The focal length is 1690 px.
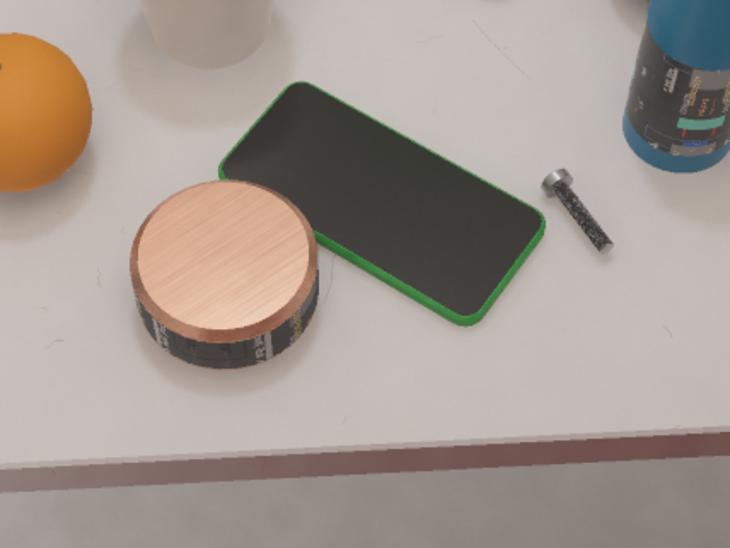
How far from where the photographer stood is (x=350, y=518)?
1.653m

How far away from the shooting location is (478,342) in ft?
2.542

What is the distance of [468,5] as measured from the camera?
0.874 metres

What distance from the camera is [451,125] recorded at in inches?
32.90

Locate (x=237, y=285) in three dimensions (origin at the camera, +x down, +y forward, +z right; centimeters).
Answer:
(0.5, 74.8, -5.6)

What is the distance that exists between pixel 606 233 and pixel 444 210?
7.7cm

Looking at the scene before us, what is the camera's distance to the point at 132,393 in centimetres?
76.0

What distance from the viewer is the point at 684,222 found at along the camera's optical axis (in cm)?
80.8

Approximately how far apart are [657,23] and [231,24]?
0.672 feet

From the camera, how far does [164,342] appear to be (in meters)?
0.759

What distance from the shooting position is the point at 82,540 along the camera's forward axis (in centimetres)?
163.8

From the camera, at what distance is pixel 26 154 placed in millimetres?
767

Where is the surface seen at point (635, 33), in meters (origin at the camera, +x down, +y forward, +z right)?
(-0.122, 0.865, 0.137)

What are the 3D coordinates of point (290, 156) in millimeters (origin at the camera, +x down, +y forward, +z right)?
(-57, 816, -36)
